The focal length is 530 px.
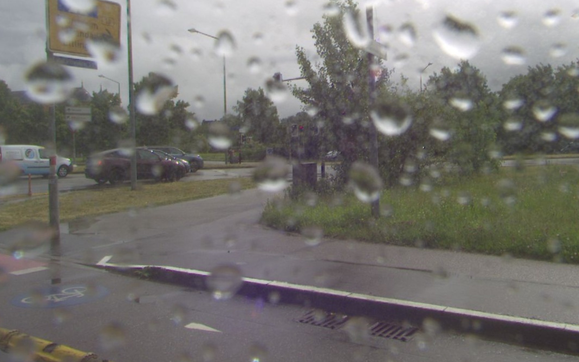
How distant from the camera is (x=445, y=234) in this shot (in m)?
7.55

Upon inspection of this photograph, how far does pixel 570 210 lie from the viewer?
9.96m

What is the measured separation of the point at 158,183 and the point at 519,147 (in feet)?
191

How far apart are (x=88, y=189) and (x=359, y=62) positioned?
1018 centimetres

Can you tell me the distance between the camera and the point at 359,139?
50.4ft

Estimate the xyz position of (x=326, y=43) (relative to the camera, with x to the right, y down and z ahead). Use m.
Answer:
(1.20, -4.18, 16.65)

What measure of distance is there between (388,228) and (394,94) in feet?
34.1

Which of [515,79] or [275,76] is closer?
[275,76]

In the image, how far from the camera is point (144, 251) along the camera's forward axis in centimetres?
833

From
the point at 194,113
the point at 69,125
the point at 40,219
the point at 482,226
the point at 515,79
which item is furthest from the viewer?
the point at 515,79

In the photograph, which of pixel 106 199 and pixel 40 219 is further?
pixel 106 199

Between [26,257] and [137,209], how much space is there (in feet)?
21.4

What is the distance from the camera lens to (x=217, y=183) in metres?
22.8

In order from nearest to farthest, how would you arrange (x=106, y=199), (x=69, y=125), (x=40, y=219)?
1. (x=40, y=219)
2. (x=106, y=199)
3. (x=69, y=125)

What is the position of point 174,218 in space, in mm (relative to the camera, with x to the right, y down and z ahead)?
(-2513, 782, 11847)

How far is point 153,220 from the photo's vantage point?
11.7m

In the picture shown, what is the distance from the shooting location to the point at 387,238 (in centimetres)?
797

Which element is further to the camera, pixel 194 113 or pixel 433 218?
pixel 194 113

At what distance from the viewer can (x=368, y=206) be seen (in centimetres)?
1026

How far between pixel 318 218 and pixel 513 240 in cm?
385

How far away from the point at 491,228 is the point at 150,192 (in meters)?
13.9

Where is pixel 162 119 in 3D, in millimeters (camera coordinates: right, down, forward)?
(-14250, -6710, 60630)

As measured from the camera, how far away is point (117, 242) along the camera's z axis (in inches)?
366
